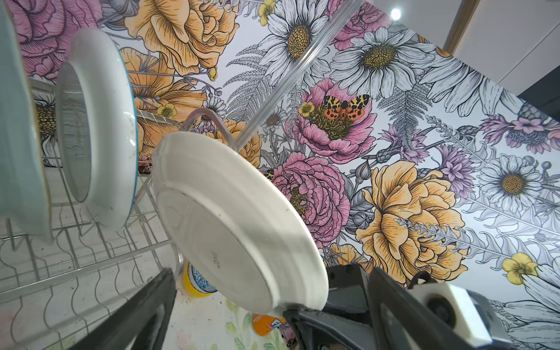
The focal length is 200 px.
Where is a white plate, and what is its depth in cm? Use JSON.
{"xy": [238, 230], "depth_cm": 12.6}
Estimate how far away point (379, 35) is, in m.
0.670
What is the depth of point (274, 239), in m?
0.122
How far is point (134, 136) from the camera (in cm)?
16.7
